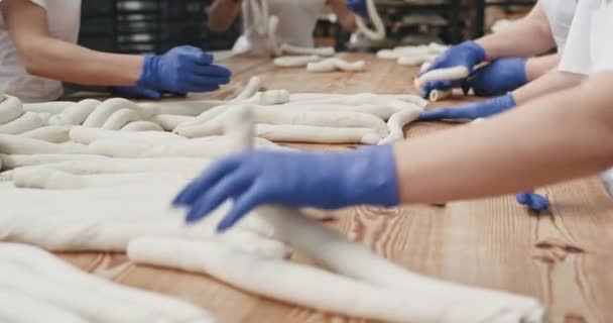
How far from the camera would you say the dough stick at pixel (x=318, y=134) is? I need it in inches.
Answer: 73.9 inches
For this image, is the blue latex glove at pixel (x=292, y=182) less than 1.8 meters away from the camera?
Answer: Yes
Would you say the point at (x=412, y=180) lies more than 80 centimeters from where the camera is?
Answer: Yes
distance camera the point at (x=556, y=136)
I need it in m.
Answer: 1.265 meters
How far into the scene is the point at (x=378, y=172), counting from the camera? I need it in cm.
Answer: 126.3 centimeters
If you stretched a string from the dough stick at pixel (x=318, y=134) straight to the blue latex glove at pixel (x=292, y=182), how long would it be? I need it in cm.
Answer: 63.1 centimeters
